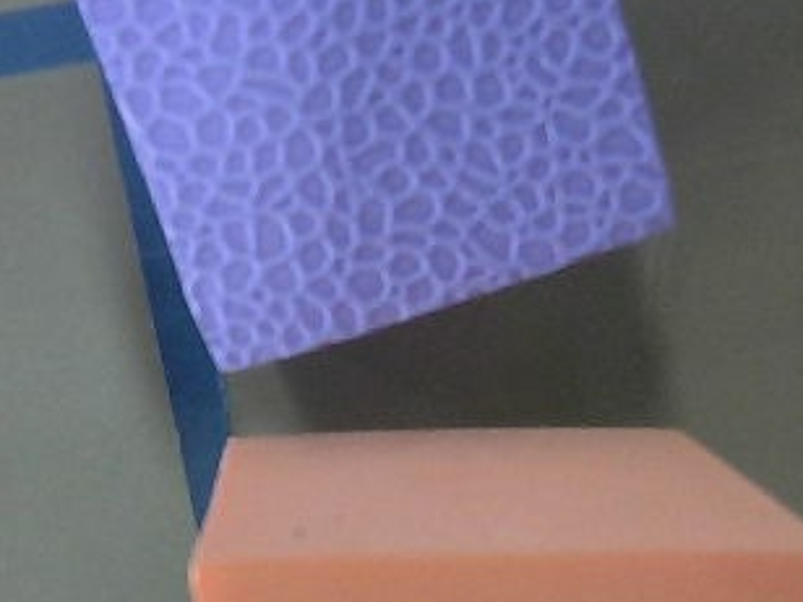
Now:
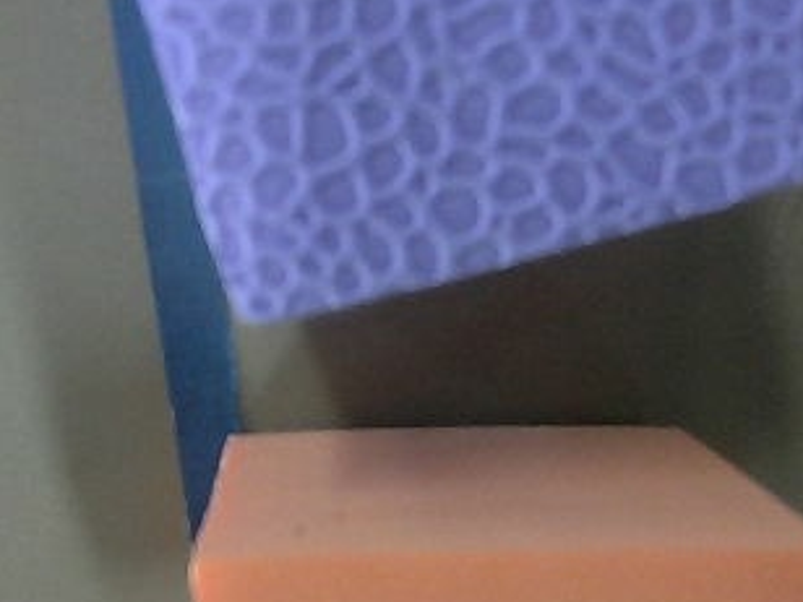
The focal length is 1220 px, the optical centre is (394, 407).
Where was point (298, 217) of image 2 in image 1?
[255, 296]
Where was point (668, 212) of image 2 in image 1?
[516, 277]
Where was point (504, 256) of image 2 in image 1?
[402, 314]
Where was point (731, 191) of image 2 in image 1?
[558, 260]
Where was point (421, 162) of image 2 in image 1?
[338, 253]
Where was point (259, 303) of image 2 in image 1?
[232, 357]
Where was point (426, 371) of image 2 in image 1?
[378, 392]
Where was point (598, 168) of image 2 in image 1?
[463, 249]
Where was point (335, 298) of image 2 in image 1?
[285, 350]
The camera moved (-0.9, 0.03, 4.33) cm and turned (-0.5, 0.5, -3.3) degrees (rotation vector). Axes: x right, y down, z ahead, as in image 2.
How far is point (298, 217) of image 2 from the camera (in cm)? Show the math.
Same point in image 1: (255, 296)
Lens distortion: small
With the camera's turn undone = (255, 296) rotated by (0.5, -0.5, 3.3) degrees = (251, 277)
Disparity in y = 277 − 217 = 60 px
Pixels from centre = 277 − 407 = -130 px
Depth = (focal length × move down − pixels from centre × move ahead) ÷ disparity = (1220 × 0.03 − (-130) × 4.33) ÷ 60 = (36.6 − (-562.9)) ÷ 60 = 599.5 ÷ 60 = 10.0 cm
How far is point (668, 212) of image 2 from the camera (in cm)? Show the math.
Same point in image 1: (516, 277)
Lens distortion: small
With the camera's turn undone = (516, 277) rotated by (0.5, -0.5, 3.3) degrees = (513, 273)
Disparity in x = 513 − 668 = -155 px
Pixels from centre = 513 − 394 = 119 px
Depth = (focal length × move right − pixels from centre × move ahead) ÷ disparity = (1220 × (-0.9) − 119 × 4.33) ÷ (-155) = (-1098 − 515.27) ÷ (-155) = -1613.27 ÷ (-155) = 10.4 cm
